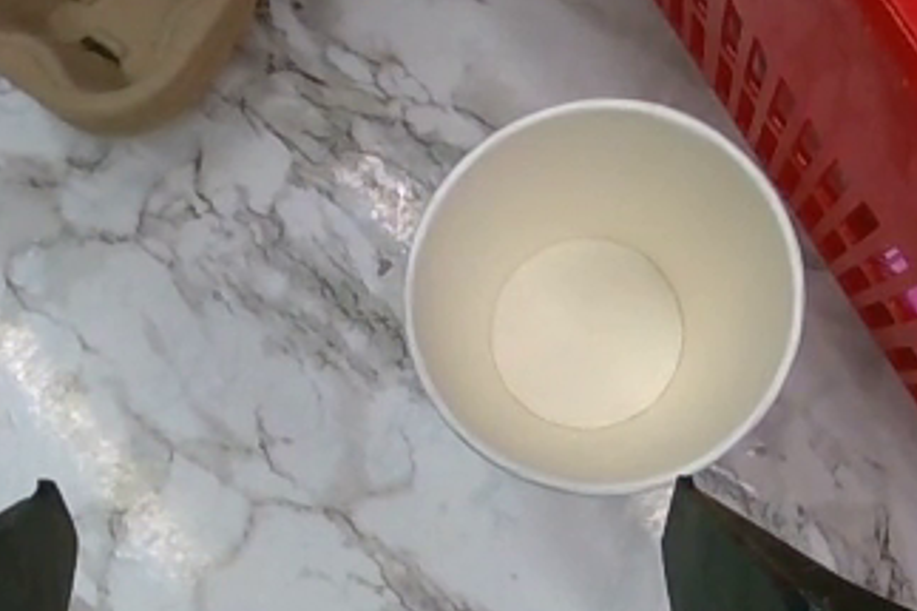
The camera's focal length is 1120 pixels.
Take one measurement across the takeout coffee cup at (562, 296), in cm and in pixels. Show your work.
Actual size ≈ 8.8 cm
Endpoints: (407, 296), (802, 296)
Size in the image = 802 − 407 = 395 px
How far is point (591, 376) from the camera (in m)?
0.348
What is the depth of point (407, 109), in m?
0.461
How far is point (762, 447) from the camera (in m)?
0.432
